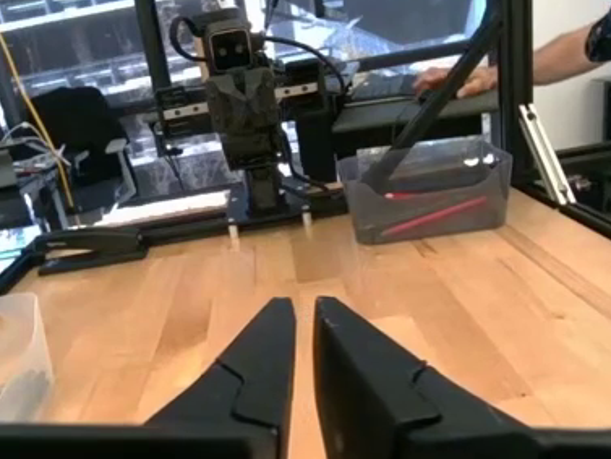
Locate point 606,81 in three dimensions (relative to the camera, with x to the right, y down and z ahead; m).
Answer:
(1.745, -0.859, 3.214)

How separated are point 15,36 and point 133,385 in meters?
3.092

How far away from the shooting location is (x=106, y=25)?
287.7 centimetres

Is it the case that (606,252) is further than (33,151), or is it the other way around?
(33,151)

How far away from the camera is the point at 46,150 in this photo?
6.758 feet

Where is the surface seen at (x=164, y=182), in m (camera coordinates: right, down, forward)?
(-0.860, -0.284, 3.123)

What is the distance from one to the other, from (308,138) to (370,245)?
504mm

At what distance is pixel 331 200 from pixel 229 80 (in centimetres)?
28.0

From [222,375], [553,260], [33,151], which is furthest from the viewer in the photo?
[33,151]

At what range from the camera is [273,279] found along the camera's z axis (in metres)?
0.593

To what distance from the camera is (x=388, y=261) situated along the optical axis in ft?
1.950

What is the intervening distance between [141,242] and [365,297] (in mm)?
359

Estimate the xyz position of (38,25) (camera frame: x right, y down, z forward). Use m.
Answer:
(-1.517, -1.158, 2.834)

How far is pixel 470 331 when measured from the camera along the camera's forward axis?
444 mm

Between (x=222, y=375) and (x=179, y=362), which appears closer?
(x=222, y=375)

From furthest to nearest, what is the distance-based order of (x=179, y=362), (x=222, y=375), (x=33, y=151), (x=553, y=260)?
(x=33, y=151) → (x=553, y=260) → (x=179, y=362) → (x=222, y=375)

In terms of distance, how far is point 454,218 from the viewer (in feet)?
2.094

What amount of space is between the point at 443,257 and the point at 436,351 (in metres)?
0.183

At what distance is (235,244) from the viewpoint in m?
0.721

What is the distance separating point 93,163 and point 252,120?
249.7cm

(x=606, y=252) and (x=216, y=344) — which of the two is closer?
(x=216, y=344)

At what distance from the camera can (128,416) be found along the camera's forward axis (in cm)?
39.2

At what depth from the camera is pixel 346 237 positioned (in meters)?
0.683
